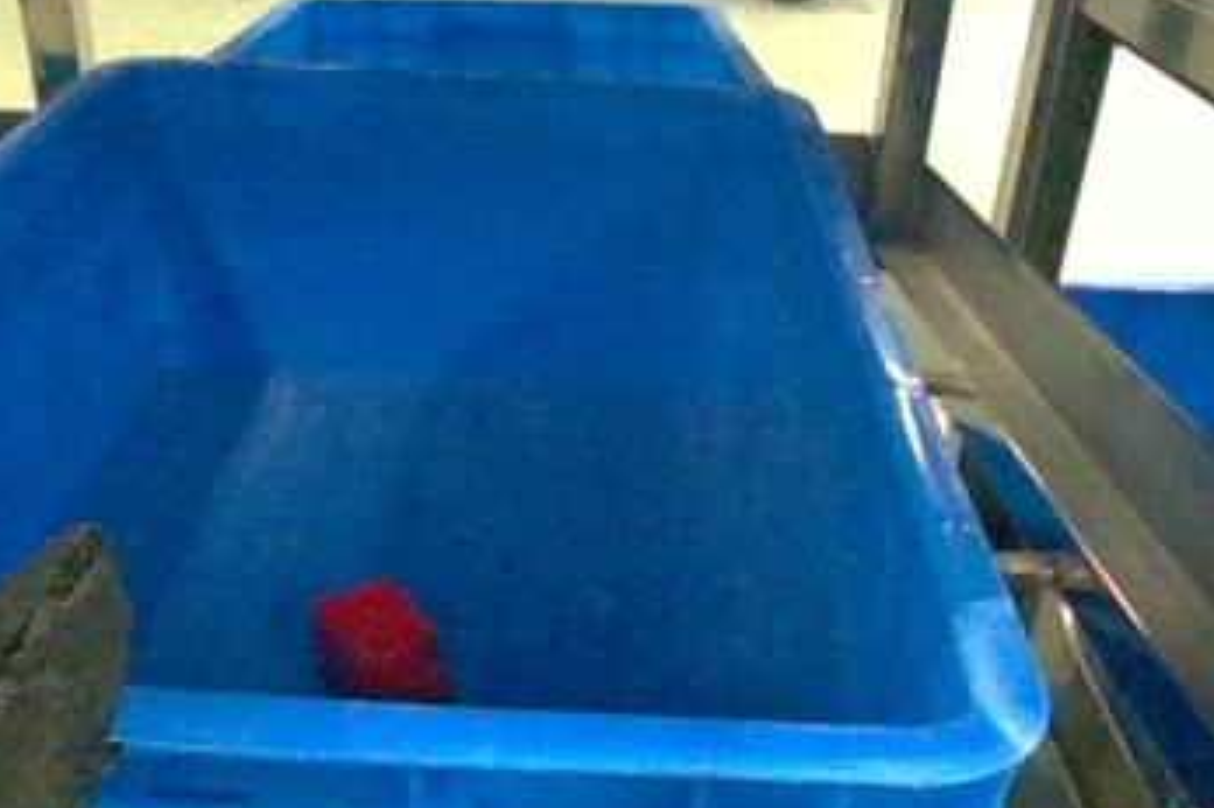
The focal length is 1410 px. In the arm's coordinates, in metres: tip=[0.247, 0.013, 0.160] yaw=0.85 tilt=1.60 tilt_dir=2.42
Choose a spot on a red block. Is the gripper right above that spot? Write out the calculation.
Red block: pixel (383, 638)
Spot straight below the gripper: below the image
Error right in the image ≈ -0.071 m
Error up in the image ≈ 0.289 m
Image right, in the arm's axes = (cos(yaw), sin(yaw)) = (cos(0.85), sin(0.85)) = (0.660, 0.751)
Image up, in the arm's axes = (-sin(yaw), cos(yaw)) = (-0.751, 0.660)
Move = error right · image right + error up · image up = -0.071 · (0.660, 0.751) + 0.289 · (-0.751, 0.660) = (-0.264, 0.137) m
Goal = tip + move = (0.247, 0.013) + (-0.264, 0.137) = (-0.017, 0.150) m
Distance to move = √((-0.264)² + 0.137²) = 0.297 m
Lined up (within 0.02 m)? 0.297 ≥ 0.02, so no
